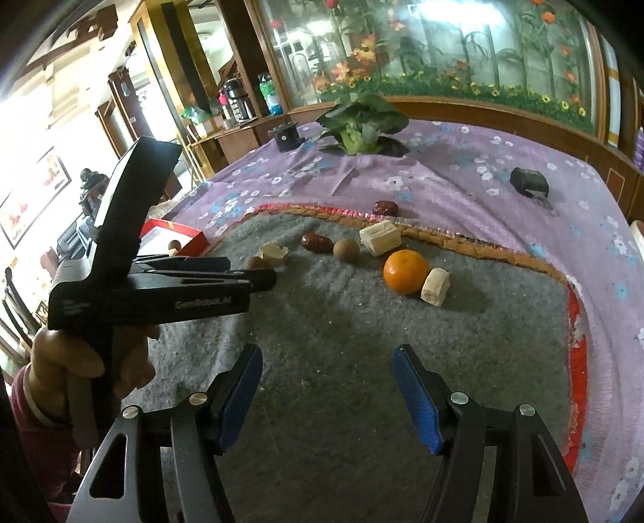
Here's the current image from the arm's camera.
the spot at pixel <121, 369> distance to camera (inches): 5
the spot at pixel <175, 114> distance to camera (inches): 60
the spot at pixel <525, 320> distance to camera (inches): 5
